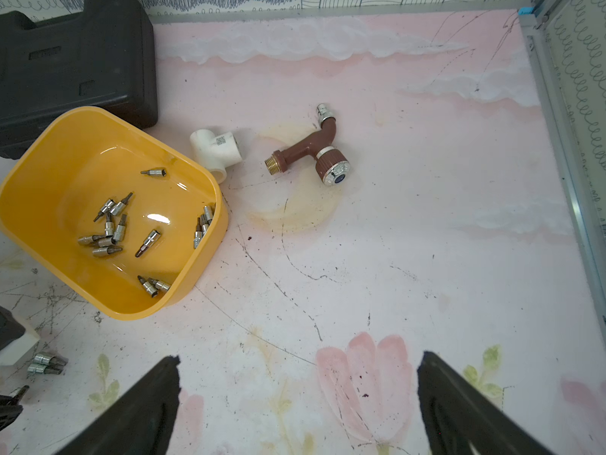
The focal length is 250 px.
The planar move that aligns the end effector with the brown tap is 2.2cm to the right and 2.4cm up.
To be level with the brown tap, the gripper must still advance 26.7cm.
